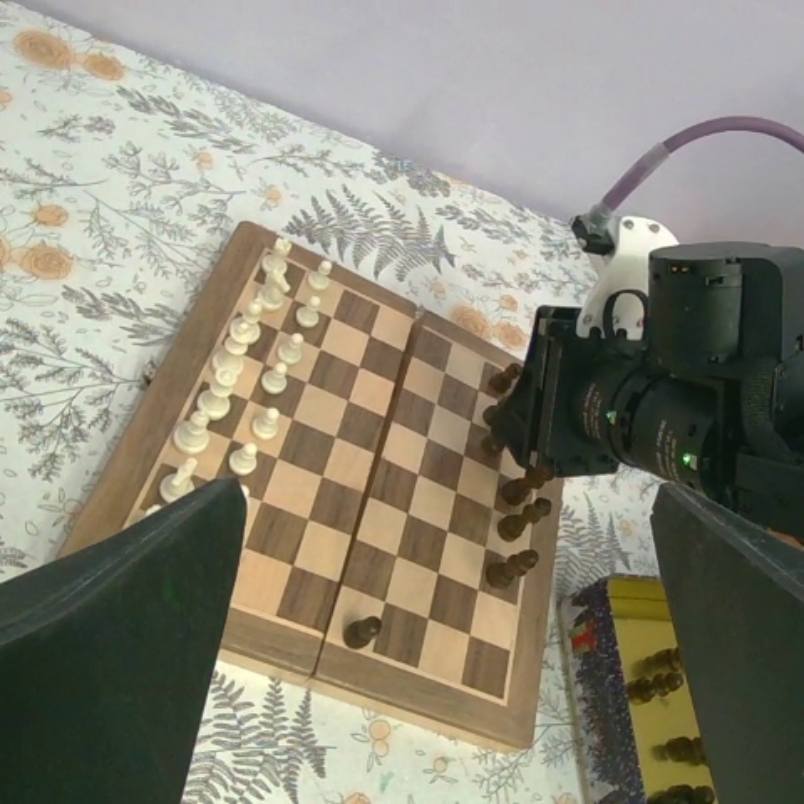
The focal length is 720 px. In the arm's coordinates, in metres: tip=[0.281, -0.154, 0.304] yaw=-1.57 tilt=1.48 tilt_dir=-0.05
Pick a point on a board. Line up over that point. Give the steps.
Board: at (377, 506)
Spot straight below the gripper: (183, 731)
Offset right in the image ≈ 0.087 m
Offset up in the image ≈ 0.137 m
Image right, in the arm's axes = (cos(yaw), sin(yaw)) = (cos(-1.57), sin(-1.57)) = (0.001, -1.000)
Image up, in the arm's axes = (-sin(yaw), cos(yaw)) = (1.000, 0.001)
Move = offset right × image right + offset up × image up = 0.087 × (0.001, -1.000) + 0.137 × (1.000, 0.001) = (0.137, -0.087) m
Goal = tip + move = (0.281, -0.154) + (0.137, -0.087) = (0.418, -0.241) m
Distance to move = √(0.137² + (-0.087)²) = 0.162 m
Already lined up (within 0.02 m)? 0.162 ≥ 0.02, so no
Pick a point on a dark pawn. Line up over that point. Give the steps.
Dark pawn: at (510, 526)
Spot straight below the gripper: (183, 731)
Offset right in the image ≈ 0.180 m
Offset up in the image ≈ 0.139 m
Image right, in the arm's axes = (cos(yaw), sin(yaw)) = (cos(-1.57), sin(-1.57)) = (0.001, -1.000)
Image up, in the arm's axes = (-sin(yaw), cos(yaw)) = (1.000, 0.001)
Move = offset right × image right + offset up × image up = 0.180 × (0.001, -1.000) + 0.139 × (1.000, 0.001) = (0.139, -0.180) m
Goal = tip + move = (0.281, -0.154) + (0.139, -0.180) = (0.420, -0.334) m
Distance to move = √(0.139² + (-0.180)²) = 0.227 m
Already lined up (within 0.02 m)? 0.227 ≥ 0.02, so no
